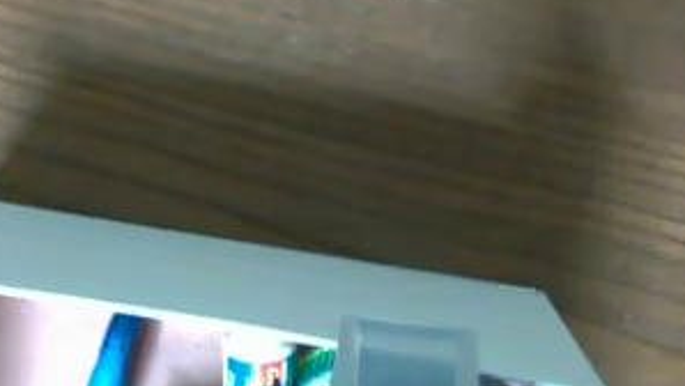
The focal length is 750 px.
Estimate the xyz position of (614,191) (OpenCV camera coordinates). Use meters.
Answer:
(0.087, 0.000, 0.232)

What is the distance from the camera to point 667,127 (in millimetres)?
228

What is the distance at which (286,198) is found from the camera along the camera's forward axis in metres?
0.244

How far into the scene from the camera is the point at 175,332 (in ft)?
0.819

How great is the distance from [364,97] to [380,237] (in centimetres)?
4.5

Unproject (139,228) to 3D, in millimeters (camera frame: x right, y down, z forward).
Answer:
(-65, 11, 246)

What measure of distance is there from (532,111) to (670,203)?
0.172 ft

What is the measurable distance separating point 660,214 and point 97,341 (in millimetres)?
188

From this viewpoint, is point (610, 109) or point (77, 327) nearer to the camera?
point (610, 109)

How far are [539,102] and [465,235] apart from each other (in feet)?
0.159

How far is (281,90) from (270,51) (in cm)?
1.3

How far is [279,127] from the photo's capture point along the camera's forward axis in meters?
0.242

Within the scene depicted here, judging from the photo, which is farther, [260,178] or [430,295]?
[260,178]

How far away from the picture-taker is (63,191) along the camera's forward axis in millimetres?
252

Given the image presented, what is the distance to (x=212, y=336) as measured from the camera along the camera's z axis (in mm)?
248

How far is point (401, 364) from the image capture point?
0.084m

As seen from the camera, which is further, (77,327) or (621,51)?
(77,327)

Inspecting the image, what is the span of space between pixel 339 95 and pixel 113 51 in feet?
0.246

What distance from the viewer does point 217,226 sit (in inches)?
9.74

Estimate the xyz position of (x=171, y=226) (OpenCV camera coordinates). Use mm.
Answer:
(-56, 11, 249)

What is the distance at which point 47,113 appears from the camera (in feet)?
0.820
